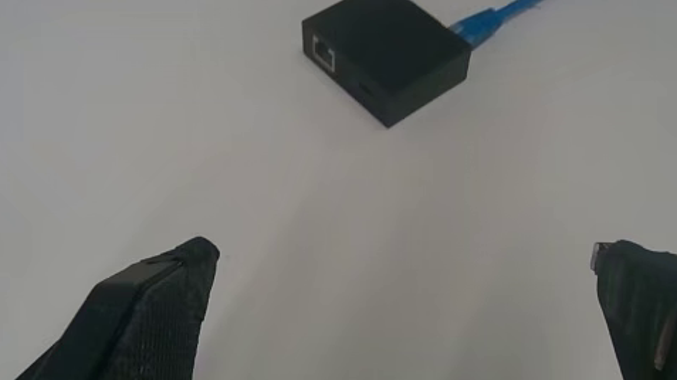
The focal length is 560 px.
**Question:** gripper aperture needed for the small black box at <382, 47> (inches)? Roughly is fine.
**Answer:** 2 in or so.

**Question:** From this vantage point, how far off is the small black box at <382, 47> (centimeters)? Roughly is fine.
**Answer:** Roughly 22 cm.

